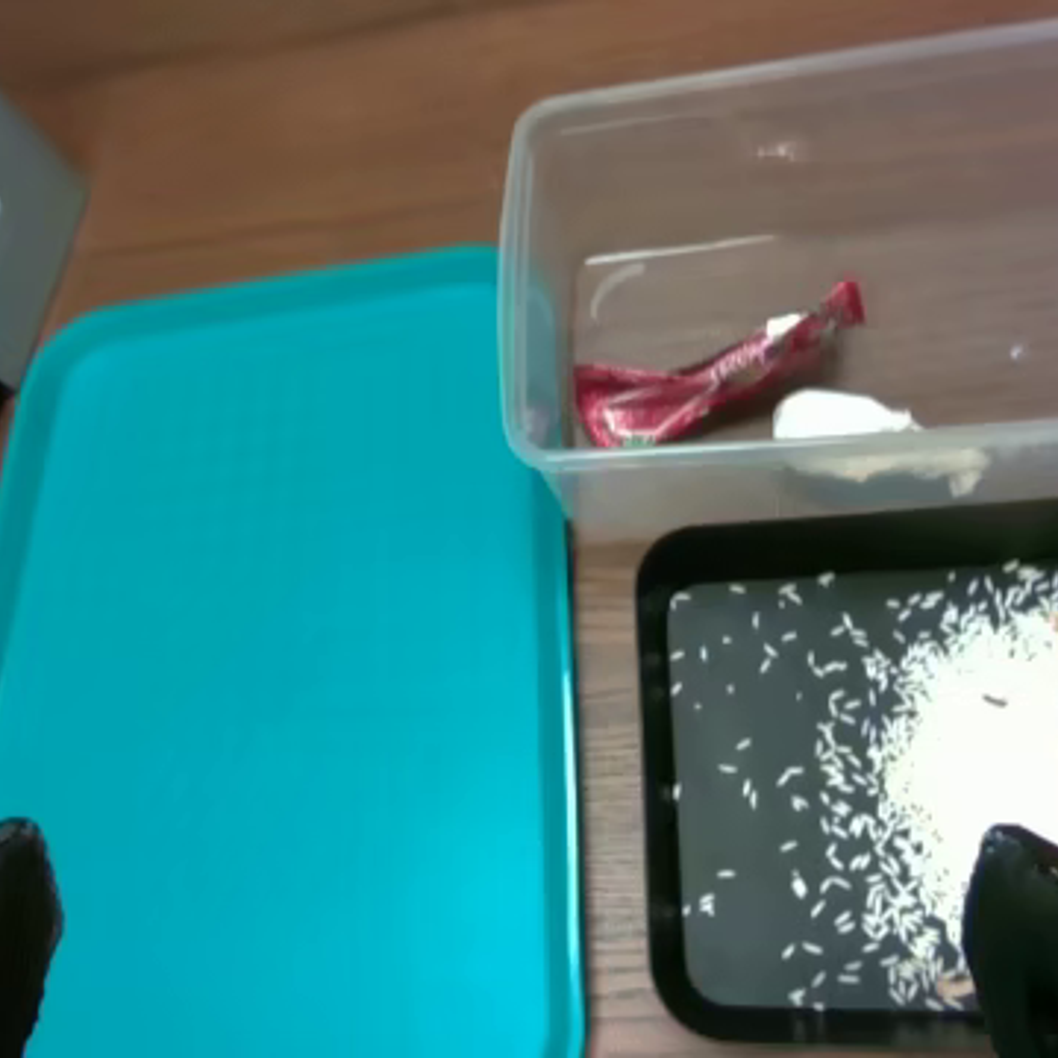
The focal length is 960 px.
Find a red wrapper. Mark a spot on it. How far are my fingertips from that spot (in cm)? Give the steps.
Where the fingertips would meet: pixel (504, 875), depth ≈ 9.5 cm
Red wrapper: pixel (642, 407), depth ≈ 44.7 cm
Forward = object depth - fingertip depth = 44.7 - 9.5 = 35.2 cm
Right of the fingertips ≈ 6.4 cm
Down from the fingertips ≈ -9.0 cm
Total distance = √(forward² + right² + down²) = √(35.2² + 6.4² + (-9.0)²) = 36.9 cm
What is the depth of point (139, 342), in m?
0.551
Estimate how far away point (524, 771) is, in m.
0.400
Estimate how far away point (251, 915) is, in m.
0.399
